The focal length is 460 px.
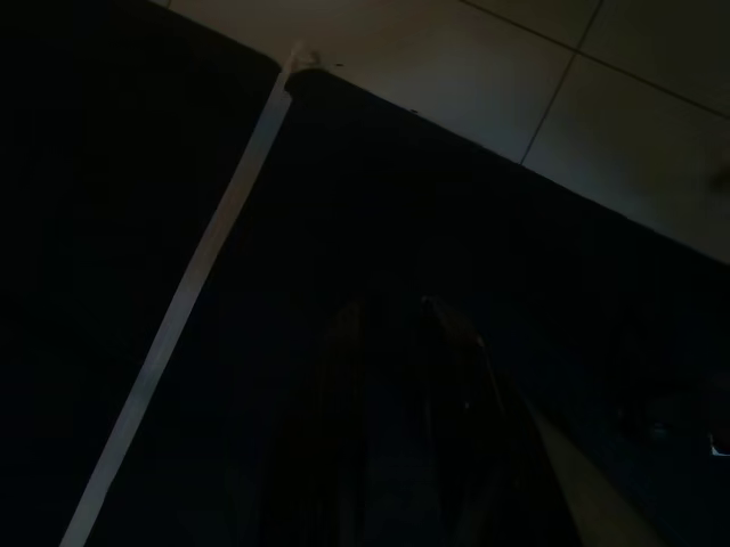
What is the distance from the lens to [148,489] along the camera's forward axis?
0.663 meters

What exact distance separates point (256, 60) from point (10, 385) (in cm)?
60.3

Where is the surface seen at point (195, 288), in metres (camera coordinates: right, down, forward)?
(-0.247, 0.018, 0.664)

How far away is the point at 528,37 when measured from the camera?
0.652m

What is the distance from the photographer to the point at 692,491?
631 millimetres

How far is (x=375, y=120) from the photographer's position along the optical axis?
65.1 centimetres

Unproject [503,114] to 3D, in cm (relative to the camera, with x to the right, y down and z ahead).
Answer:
(19.8, -23.2, 64.9)

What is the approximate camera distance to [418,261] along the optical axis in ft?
2.128

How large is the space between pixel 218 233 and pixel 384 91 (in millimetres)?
315

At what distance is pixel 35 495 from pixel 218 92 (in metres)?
0.651

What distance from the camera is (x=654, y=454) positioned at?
633mm

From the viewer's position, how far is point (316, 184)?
655mm

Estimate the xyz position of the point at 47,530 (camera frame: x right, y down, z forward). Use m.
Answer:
(-0.468, 0.374, 0.665)

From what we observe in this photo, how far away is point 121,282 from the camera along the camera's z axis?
668mm

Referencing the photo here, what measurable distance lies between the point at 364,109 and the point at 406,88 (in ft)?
0.223

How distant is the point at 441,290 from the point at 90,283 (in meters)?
0.516

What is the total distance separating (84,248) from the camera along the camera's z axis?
2.199ft

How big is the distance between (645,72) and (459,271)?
0.393 metres
